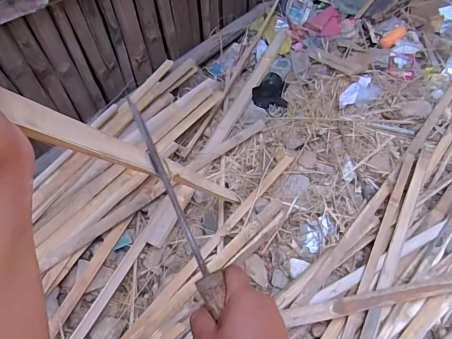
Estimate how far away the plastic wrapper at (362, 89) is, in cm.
97.6
